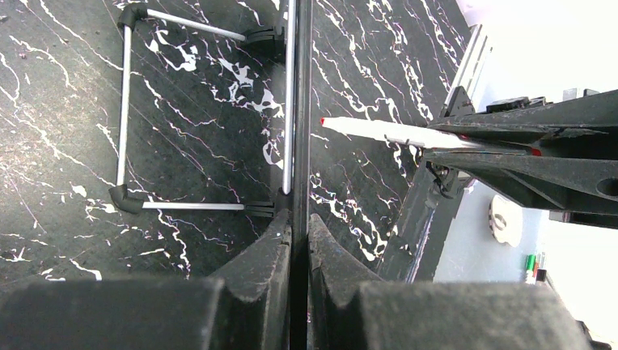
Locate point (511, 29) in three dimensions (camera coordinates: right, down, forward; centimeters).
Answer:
(40.9, -29.3, 70.3)

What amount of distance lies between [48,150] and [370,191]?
33.1 cm

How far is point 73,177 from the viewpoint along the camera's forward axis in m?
0.23

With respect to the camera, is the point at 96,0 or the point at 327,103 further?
the point at 327,103

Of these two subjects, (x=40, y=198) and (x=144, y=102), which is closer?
(x=40, y=198)

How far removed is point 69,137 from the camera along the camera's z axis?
23.1cm

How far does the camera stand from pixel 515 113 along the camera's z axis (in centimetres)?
17.4

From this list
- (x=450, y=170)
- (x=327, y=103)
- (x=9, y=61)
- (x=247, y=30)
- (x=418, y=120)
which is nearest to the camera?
(x=9, y=61)

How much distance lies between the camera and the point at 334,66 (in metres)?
0.41

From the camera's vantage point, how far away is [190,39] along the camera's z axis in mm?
295

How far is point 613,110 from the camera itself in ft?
0.51

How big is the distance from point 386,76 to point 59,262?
0.42 meters

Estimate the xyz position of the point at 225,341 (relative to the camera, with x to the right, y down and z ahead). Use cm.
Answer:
(-0.9, 1.8, 3.7)

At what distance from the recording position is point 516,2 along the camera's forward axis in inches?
26.02

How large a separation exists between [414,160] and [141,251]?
38.9 centimetres

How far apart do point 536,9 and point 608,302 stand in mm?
689

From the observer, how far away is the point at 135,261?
0.25 meters

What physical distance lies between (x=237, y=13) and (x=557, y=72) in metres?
0.72

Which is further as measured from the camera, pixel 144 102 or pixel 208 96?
pixel 208 96

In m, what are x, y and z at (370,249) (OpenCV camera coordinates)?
(0.076, 0.092, 0.430)

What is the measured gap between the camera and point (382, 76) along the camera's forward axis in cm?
47.7

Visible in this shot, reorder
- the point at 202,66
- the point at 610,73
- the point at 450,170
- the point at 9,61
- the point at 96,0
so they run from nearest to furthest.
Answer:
the point at 9,61 → the point at 96,0 → the point at 202,66 → the point at 450,170 → the point at 610,73

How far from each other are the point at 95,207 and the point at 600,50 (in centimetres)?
86.0
